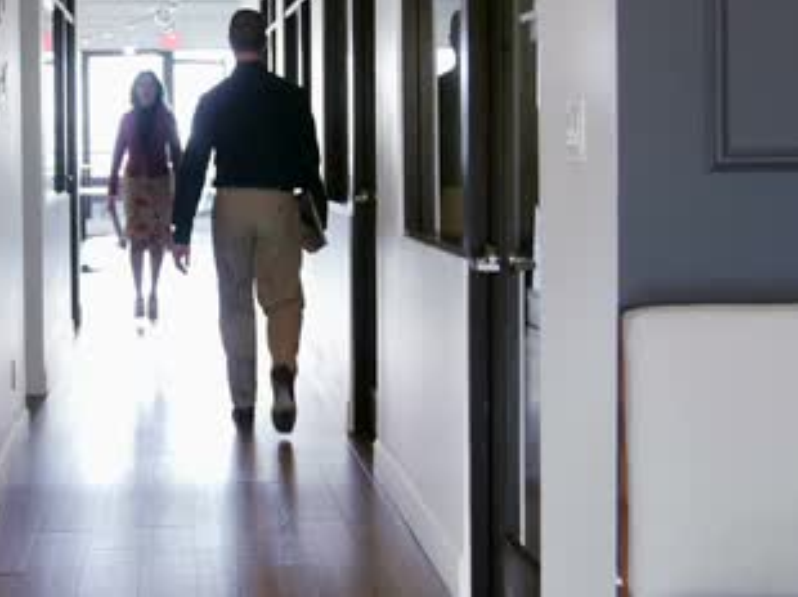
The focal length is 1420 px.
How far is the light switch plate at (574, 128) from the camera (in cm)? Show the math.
Opposite edges: (576, 94), (576, 162)
Real size: about 13.1 cm
Size in pixels = 162 - 94 = 68 px
Depth = focal length * real size / size in pixels = 1420 * 13.1 / 68 = 273.6 cm
